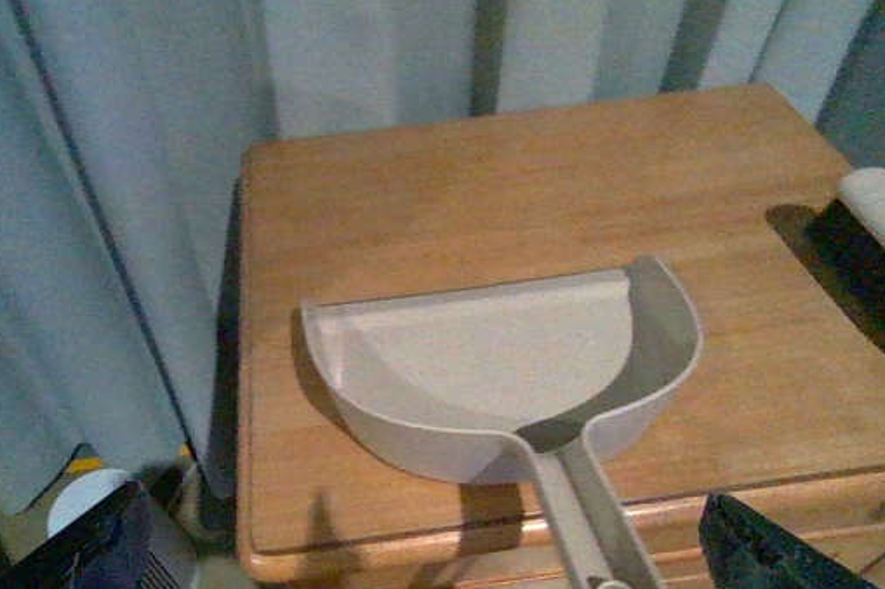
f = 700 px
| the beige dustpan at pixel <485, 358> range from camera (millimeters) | 437 |
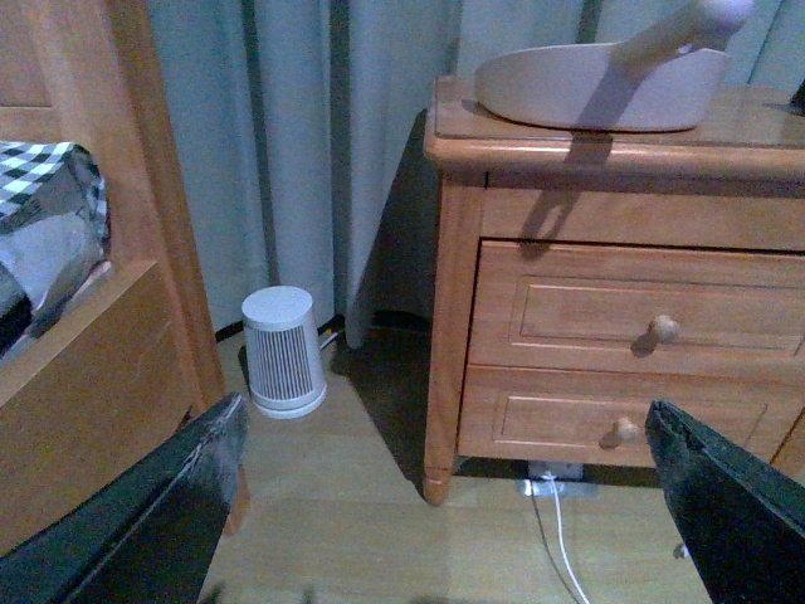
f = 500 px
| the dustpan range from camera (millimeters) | 384 |
